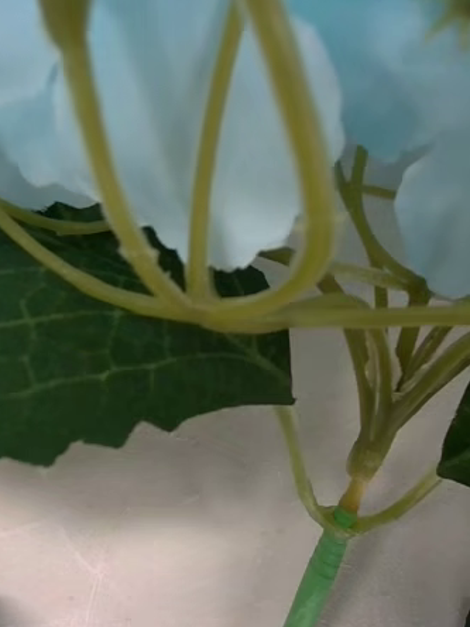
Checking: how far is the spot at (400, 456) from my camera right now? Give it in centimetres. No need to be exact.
10 centimetres
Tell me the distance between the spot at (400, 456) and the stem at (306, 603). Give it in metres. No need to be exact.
0.03 metres
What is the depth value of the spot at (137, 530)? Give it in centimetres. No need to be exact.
10 centimetres
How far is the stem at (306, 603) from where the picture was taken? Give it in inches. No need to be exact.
3 inches
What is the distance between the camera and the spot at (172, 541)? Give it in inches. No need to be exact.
4 inches
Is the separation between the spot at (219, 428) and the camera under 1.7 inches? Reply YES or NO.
NO
